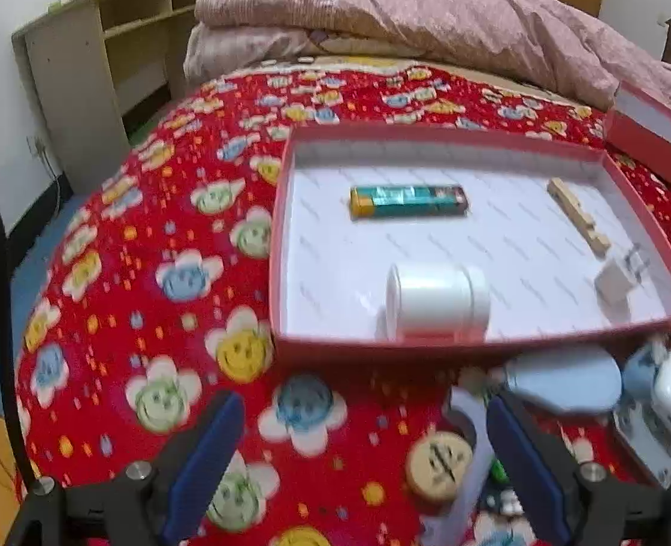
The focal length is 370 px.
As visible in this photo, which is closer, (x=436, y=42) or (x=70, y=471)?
(x=70, y=471)

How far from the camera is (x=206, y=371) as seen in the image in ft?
0.564

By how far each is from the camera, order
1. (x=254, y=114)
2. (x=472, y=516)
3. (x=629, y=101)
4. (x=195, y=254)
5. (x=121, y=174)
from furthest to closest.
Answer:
(x=629, y=101) → (x=254, y=114) → (x=121, y=174) → (x=195, y=254) → (x=472, y=516)

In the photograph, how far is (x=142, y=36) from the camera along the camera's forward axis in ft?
4.557

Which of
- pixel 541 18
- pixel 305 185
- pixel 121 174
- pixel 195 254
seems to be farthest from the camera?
pixel 541 18

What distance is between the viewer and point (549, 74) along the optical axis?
0.587 metres

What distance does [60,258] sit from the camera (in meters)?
0.230

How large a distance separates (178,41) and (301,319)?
2.186 meters

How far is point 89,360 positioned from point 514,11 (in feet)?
2.910

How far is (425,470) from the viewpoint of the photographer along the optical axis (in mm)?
135

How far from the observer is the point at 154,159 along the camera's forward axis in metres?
0.309

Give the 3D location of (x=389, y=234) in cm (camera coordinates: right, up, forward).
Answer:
(3.3, 2.4, 22.6)

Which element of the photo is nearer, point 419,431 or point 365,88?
point 419,431

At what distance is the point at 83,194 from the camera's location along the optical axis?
1.221 meters

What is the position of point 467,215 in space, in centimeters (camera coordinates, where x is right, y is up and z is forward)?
(8.9, 4.0, 23.9)

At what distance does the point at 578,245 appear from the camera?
22.5cm

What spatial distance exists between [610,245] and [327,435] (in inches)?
9.18

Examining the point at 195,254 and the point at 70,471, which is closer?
the point at 70,471

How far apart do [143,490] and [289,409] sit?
0.103m

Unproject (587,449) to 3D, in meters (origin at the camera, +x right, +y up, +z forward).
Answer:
(0.130, -0.091, 0.141)

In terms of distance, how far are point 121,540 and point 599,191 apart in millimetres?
382

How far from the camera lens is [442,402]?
0.534 ft

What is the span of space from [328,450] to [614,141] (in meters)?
0.494
